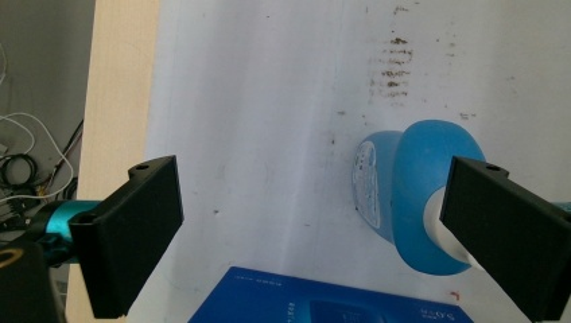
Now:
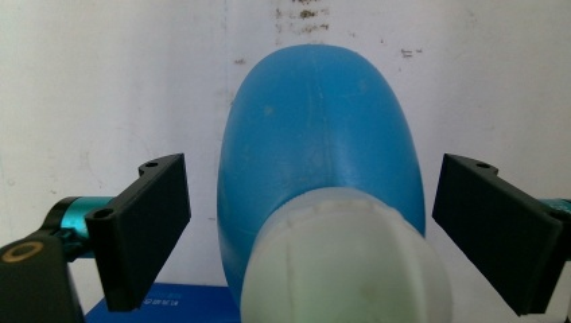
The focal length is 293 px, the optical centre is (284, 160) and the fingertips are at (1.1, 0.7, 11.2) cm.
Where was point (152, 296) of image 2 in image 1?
[261, 277]
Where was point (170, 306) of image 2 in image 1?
[276, 286]
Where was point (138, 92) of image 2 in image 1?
[266, 127]
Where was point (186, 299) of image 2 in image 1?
[285, 284]
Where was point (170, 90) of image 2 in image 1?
[289, 128]
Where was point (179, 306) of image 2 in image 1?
[283, 287]
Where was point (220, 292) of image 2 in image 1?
[304, 283]
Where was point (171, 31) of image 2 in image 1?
[295, 88]
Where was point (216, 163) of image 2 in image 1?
[316, 183]
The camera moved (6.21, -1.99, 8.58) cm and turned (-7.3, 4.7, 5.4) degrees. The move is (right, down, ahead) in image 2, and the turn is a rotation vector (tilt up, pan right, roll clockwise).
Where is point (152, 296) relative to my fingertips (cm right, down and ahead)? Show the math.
Match in image 1: (261, 277)
Lens distortion: small
Corrected for the turn = (261, 277) rotated by (7.3, -4.7, -5.4) degrees = (247, 239)
Disparity in x = 247 - 152 = 95 px
Pixels from centre = 247 - 284 = -37 px
Depth = (focal length × move right - pixels from centre × move ahead) / disparity = (293 × 6.21 - (-37) × 8.58) / 95 = (1819.53 - (-317.46)) / 95 = 2136.99 / 95 = 22.5 cm
Right of the camera ≈ -10.2 cm
Down from the camera ≈ 10.6 cm
From the fingertips = (right, down, depth) - fingertips = (-10.2, 10.6, 22.5) - (1.1, 0.7, 11.2) = (-11.3, 9.9, 11.3) cm
Between the fingers? no
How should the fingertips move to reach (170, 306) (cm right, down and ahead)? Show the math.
Match in image 1: (276, 286)
Lens distortion: small
Corrected for the turn = (276, 286) rotated by (7.3, -4.7, -5.4) degrees = (262, 246)
Disparity in x = 262 - 170 = 92 px
Pixels from centre = 262 - 284 = -22 px
Depth = (focal length × move right - pixels from centre × move ahead) / disparity = (293 × 6.21 - (-22) × 8.58) / 92 = (1819.53 - (-188.76)) / 92 = 2008.29 / 92 = 21.8 cm
Right of the camera ≈ -8.6 cm
Down from the camera ≈ 11.0 cm
From the fingertips = (right, down, depth) - fingertips = (-8.6, 11.0, 21.8) - (1.1, 0.7, 11.2) = (-9.7, 10.3, 10.6) cm
Between the fingers? no
